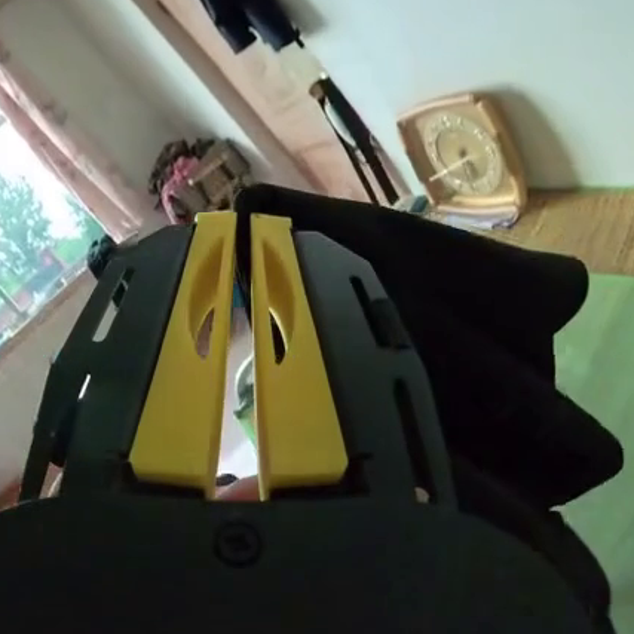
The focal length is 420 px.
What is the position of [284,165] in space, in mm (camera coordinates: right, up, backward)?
(-195, 963, -2572)

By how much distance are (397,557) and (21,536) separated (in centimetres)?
5.0

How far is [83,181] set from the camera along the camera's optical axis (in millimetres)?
2930

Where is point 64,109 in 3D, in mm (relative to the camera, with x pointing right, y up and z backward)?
(-2062, 1659, -2735)

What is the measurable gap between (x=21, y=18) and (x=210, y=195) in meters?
2.479

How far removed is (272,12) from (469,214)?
1.006 meters

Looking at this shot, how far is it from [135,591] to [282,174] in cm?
271.5

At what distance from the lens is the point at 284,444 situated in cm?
7.0

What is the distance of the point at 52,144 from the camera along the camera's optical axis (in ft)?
9.164

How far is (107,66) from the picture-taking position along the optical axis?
9.210ft

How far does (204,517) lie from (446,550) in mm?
34

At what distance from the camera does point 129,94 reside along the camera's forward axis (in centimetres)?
294.3

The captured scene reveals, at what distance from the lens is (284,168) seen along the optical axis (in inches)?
101.48

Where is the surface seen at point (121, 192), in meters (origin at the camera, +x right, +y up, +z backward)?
(-1.560, 0.964, -2.997)

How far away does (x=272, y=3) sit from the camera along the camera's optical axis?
121.6cm

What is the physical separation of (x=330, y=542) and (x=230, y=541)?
1.3cm

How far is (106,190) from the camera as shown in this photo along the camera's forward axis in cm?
297.4

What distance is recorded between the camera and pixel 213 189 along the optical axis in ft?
8.628
